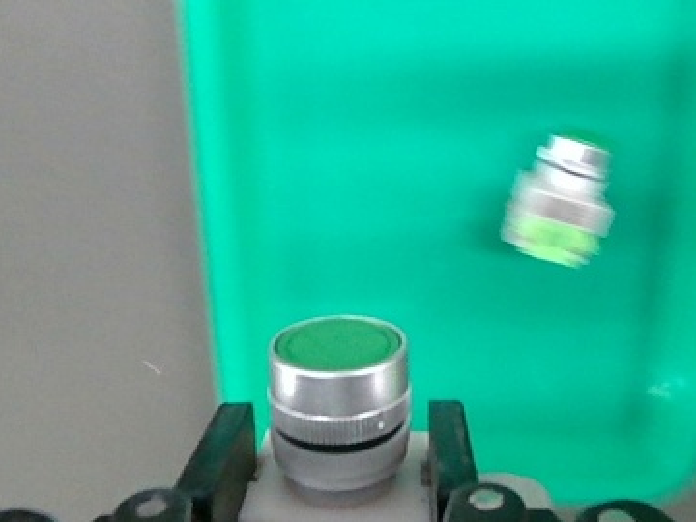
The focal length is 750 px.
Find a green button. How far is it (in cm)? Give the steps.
Pixel: (329, 345)
Endpoints: (277, 344), (399, 344)
Size in pixels = 399 - 277 = 122 px
Physical size ~ 2.4 cm
Distance from the camera = focal length * physical size / size in pixels = 750 * 2.4 / 122 = 14.8 cm
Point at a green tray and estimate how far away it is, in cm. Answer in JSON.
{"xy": [397, 29], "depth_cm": 36.1}
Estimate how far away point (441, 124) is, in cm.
37.6
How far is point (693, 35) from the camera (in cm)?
35.7
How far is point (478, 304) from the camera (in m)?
0.410
